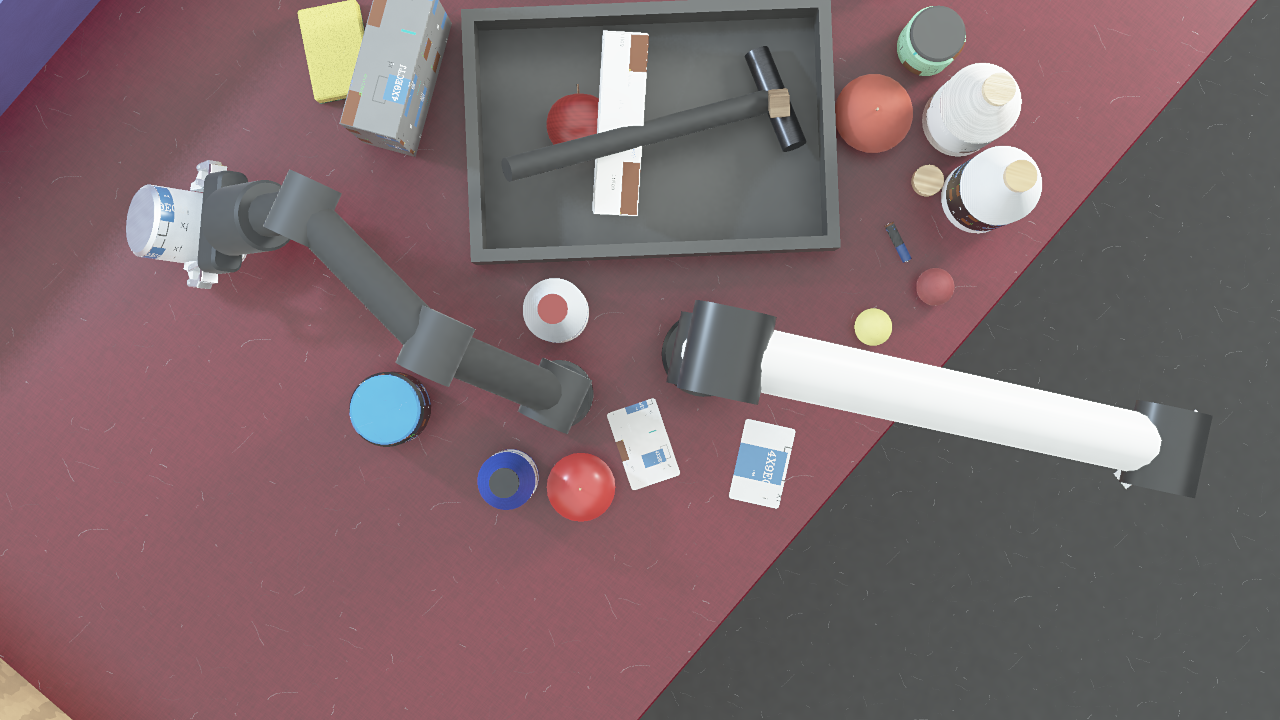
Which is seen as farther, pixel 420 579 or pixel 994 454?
pixel 994 454

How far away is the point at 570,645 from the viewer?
257.3cm

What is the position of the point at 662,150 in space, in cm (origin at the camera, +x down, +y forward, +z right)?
(-22.1, 257.0, 2.4)

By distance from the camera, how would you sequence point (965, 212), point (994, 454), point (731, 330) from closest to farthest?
point (731, 330), point (965, 212), point (994, 454)

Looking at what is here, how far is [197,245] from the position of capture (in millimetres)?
2465

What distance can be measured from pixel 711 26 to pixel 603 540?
0.555 metres

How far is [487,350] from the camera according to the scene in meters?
2.306

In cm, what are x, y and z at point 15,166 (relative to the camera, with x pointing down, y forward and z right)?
(-20.5, 257.3, -66.1)

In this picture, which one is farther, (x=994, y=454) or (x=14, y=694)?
(x=994, y=454)

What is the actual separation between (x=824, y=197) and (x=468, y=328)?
463 millimetres

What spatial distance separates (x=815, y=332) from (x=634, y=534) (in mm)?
287

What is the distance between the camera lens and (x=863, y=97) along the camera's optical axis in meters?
2.501

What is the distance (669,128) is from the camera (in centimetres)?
248.6

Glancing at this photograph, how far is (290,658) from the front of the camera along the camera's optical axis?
257.3cm

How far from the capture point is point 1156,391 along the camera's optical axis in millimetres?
3286

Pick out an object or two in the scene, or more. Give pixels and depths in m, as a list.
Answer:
- block (779,103): 2.510 m

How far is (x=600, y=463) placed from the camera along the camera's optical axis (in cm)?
252.5

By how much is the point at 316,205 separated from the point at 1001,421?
2.225 feet
